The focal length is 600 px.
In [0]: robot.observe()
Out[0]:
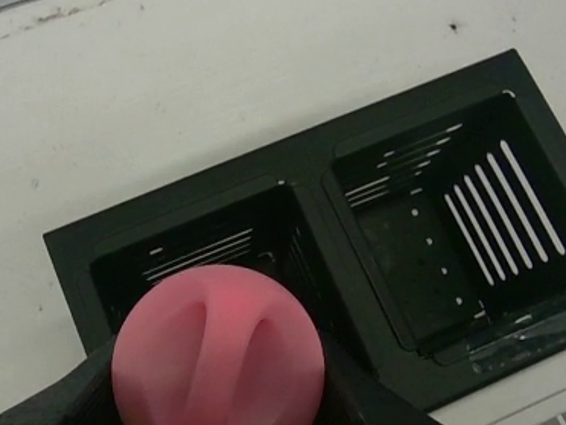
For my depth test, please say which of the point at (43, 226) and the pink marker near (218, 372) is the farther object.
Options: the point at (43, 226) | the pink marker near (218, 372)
the point at (43, 226)
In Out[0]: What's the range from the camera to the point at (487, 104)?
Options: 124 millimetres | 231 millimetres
231 millimetres
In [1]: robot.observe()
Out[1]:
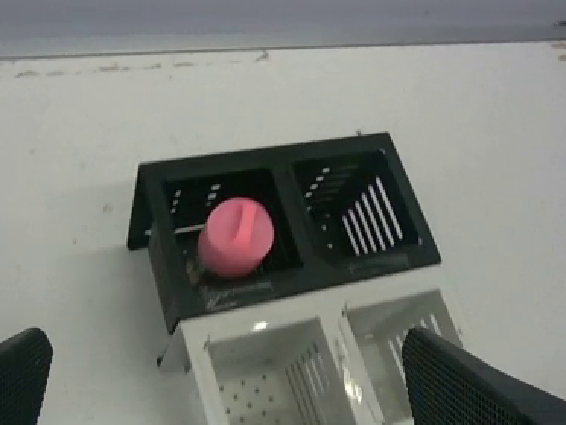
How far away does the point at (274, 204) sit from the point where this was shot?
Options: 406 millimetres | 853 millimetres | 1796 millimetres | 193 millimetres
406 millimetres
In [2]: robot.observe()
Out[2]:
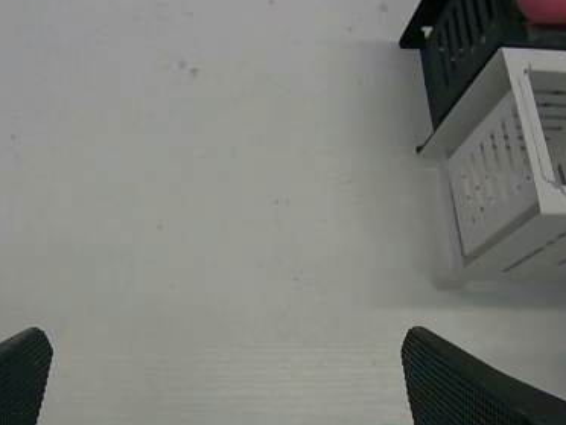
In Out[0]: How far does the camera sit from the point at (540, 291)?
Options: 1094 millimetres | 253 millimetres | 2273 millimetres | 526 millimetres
253 millimetres
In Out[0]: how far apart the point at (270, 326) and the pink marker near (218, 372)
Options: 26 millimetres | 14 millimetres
14 millimetres
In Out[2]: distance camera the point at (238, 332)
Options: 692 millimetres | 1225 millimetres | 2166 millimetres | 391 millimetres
391 millimetres
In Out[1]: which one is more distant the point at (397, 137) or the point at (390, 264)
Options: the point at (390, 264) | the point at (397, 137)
the point at (397, 137)
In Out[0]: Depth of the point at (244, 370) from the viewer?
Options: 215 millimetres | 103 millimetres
103 millimetres
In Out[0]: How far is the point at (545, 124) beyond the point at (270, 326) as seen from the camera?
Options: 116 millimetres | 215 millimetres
116 millimetres
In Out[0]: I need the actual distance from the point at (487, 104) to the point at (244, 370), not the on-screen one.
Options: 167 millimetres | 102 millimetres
167 millimetres
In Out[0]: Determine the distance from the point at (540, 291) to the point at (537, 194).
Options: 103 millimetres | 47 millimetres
47 millimetres
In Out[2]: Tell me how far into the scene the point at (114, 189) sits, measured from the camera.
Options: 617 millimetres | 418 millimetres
418 millimetres
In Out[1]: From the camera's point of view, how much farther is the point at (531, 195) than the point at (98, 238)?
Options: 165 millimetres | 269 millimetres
165 millimetres
